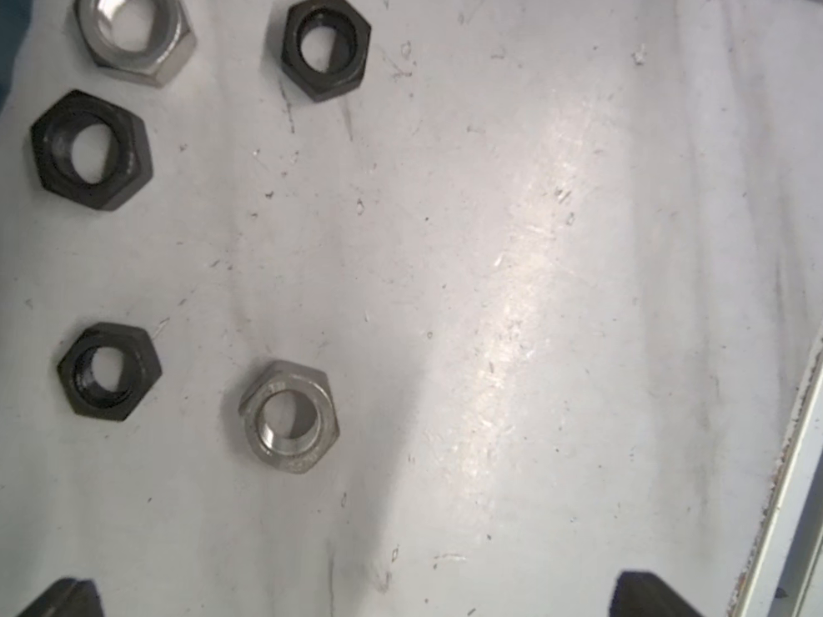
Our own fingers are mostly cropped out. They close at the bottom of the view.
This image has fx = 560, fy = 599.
1. From the tips of the fingers, how far forward along the approach axis is the shiny silver nut @ (288, 407)? A rough figure will do.
around 57mm
2. In the tool frame, what's the up-or-down component of the offset to the black nut @ (76, 112) from the tool axis? A rough figure will do.
up by 61mm
3. Estimate the left/right move needed to align the gripper with the black nut @ (76, 112). A rough figure will do.
left by 59mm
4. Does the end effector need a leftward or rightward shift to align with the shiny silver nut @ (288, 407)?
left
5. Give the along-axis distance from the fingertip plane to the black nut @ (76, 112). A rough figure will do.
around 69mm
